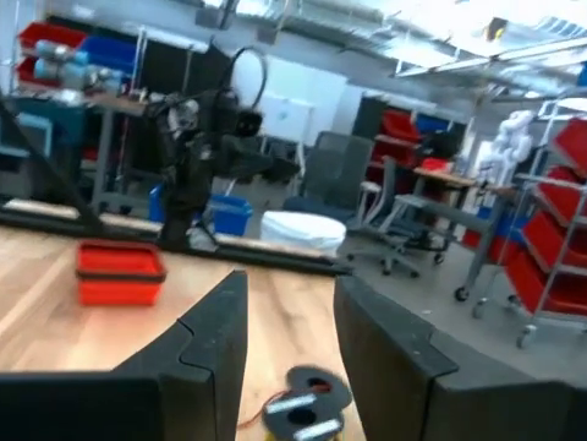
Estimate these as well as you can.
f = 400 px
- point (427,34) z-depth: 503.1 centimetres.
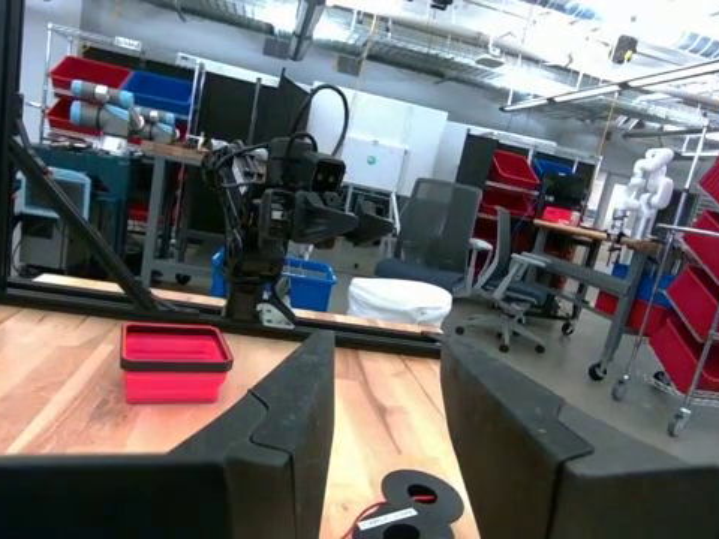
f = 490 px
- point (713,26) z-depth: 378.1 centimetres.
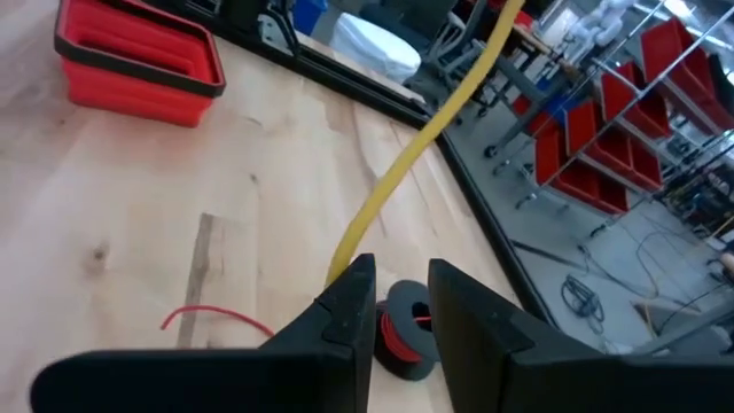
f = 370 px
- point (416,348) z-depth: 25.5 centimetres.
